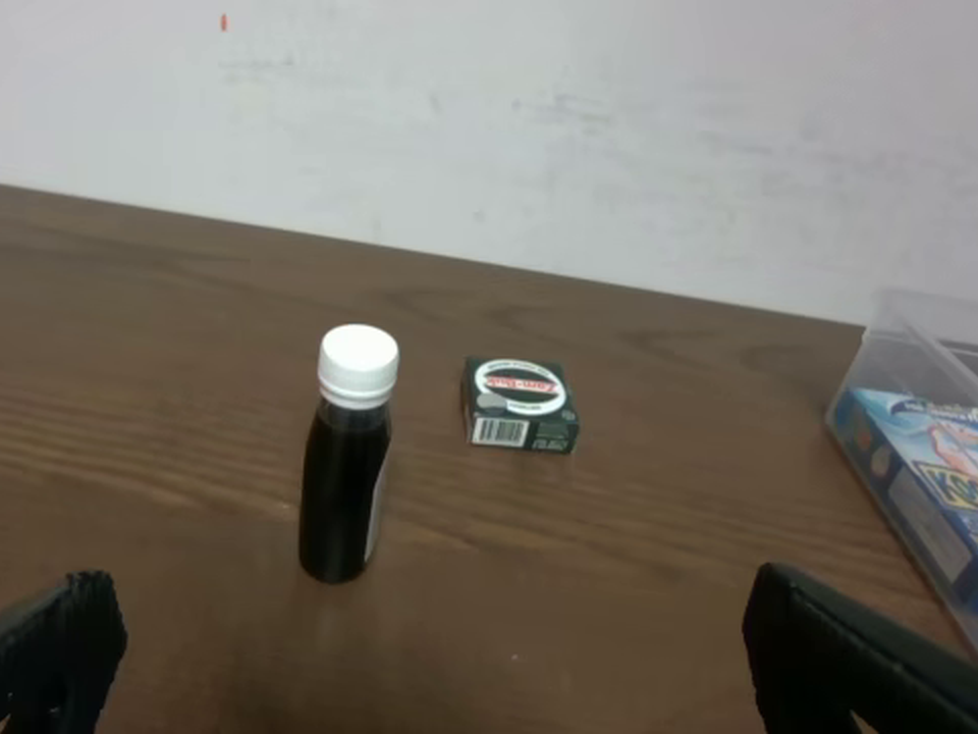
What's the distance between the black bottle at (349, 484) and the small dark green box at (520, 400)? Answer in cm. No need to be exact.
15 cm
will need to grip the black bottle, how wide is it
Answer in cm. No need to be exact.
3 cm
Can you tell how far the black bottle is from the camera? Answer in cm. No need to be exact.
26 cm
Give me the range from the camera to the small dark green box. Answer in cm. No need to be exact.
39 cm
